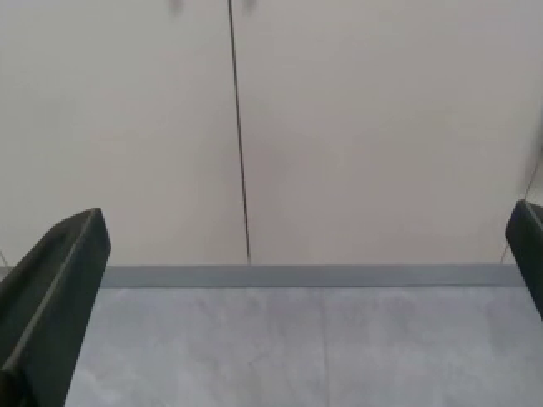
depth from camera for the point at column 492, row 313
Options: 17.9 inches | 38.5 inches
38.5 inches
Measure how far the point at column 195, row 226 and the point at column 163, row 213 are from each other.
Options: 4.0 inches | 2.2 inches | 0.6 inches | 1.2 inches
2.2 inches
How far is the point at column 163, row 213 from where the picture was taken?
Options: 73.3 inches | 33.7 inches | 159.4 inches
33.7 inches
Find the depth of the point at column 309, row 68.
Options: 262.3 inches | 27.4 inches | 123.6 inches | 58.2 inches
27.4 inches
Verify: the point at column 195, row 226 has smaller depth from the camera than the point at column 65, row 85.
Options: Yes | No
No
Order the point at column 266, row 7 and the point at column 243, row 263 by distance to the camera: which is closest?
Options: the point at column 266, row 7 | the point at column 243, row 263
the point at column 266, row 7
Not the pixel distance, the real one: how far is the point at column 65, row 85 from the point at column 492, row 313?
Options: 63.7 inches | 128.5 inches | 31.6 inches | 15.7 inches
31.6 inches
